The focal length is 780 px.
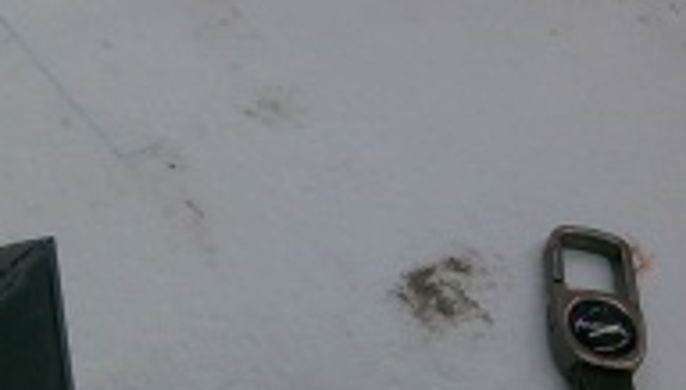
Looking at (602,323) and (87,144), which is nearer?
(602,323)

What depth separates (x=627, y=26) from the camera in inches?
10.73

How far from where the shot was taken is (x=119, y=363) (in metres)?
0.165

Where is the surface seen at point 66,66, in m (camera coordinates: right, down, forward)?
(-0.079, -0.037, 0.226)

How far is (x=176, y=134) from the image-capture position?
0.698ft

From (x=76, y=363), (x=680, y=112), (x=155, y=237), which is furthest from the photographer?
(x=680, y=112)

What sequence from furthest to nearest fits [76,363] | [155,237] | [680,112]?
[680,112] > [155,237] > [76,363]

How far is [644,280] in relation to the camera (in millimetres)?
197

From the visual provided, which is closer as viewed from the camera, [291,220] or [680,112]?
[291,220]

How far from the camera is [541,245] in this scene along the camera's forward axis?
7.91 inches

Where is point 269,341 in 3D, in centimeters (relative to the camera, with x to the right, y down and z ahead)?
(-1.6, 3.3, 17.2)

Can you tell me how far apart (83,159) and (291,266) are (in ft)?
0.204

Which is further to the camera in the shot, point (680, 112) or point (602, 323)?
point (680, 112)

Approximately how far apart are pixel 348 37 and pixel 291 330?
0.111m

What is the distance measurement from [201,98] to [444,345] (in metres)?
0.100

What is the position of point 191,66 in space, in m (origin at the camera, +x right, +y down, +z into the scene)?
(-0.045, -0.038, 0.232)

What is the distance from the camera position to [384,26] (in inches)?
10.06

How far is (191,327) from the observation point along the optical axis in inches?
6.81

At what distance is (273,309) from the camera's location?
17.8cm

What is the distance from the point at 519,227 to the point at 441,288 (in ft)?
0.102

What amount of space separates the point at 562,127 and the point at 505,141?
21 millimetres

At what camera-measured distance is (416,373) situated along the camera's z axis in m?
0.171

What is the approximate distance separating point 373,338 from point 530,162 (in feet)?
0.252
